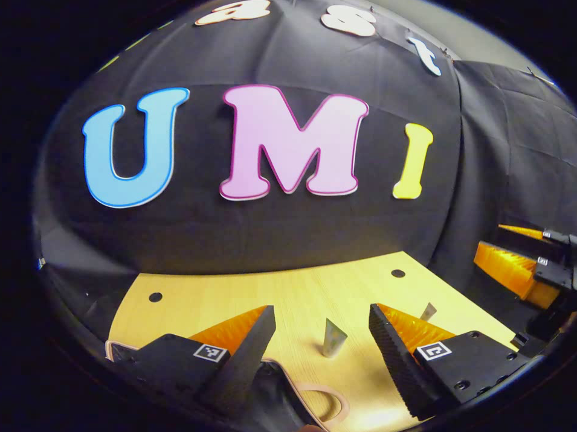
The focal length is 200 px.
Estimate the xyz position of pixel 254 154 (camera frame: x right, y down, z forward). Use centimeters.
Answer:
(-8.6, -16.8, 44.3)

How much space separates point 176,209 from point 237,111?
1.050 ft

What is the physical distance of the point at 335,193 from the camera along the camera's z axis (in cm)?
50.9

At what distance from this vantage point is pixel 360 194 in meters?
0.54

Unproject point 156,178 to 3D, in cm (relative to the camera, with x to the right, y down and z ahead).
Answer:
(-33.9, -10.7, 39.9)

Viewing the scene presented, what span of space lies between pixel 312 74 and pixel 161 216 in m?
0.59

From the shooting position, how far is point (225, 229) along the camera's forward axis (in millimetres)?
509

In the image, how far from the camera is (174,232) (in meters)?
0.48

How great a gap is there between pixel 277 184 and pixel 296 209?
0.312 feet

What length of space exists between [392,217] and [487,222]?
491 mm

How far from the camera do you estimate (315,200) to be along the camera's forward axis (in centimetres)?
52.0

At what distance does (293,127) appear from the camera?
0.43 meters

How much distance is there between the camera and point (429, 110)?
45.1cm

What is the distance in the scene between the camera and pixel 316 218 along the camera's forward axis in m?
0.54

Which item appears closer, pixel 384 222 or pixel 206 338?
pixel 206 338

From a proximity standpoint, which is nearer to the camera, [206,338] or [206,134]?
[206,338]

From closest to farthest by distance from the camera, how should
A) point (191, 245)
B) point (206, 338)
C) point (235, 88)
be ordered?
point (206, 338) < point (235, 88) < point (191, 245)

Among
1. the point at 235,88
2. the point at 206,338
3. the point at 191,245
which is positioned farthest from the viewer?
the point at 191,245

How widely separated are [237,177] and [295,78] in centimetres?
33.4

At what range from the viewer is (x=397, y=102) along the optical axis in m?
0.44

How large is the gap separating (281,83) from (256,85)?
0.218ft

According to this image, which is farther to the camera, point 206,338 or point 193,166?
point 193,166

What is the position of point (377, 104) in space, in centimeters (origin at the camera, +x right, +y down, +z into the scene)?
(24.5, -38.4, 43.9)
